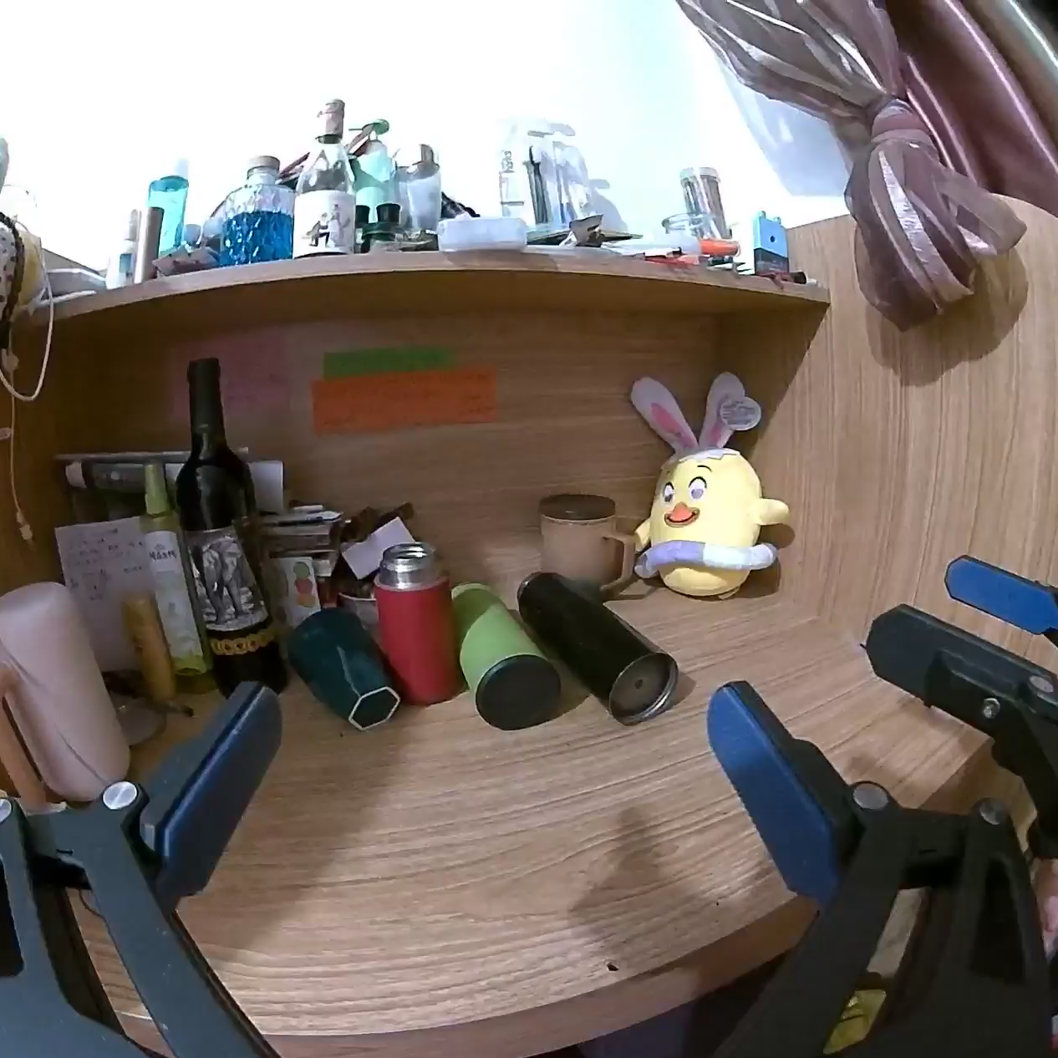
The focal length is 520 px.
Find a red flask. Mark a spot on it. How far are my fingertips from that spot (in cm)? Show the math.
Where the fingertips would meet: at (493, 675), depth ≈ 13.1 cm
Red flask: at (414, 601), depth ≈ 38.6 cm
Ahead = object depth - fingertip depth = 38.6 - 13.1 = 25.5 cm
Right of the fingertips ≈ -6.1 cm
Down from the fingertips ≈ 1.1 cm
Distance = √(ahead² + right² + down²) = √(25.5² + (-6.1)² + 1.1²) = 26.2 cm
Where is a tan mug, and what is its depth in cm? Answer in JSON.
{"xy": [586, 548], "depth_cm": 56.7}
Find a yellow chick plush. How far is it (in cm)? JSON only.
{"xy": [697, 537], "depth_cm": 54.6}
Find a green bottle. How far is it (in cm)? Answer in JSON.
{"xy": [168, 560], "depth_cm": 38.3}
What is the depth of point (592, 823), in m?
0.279
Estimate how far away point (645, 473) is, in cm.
66.6
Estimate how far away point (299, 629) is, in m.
0.405
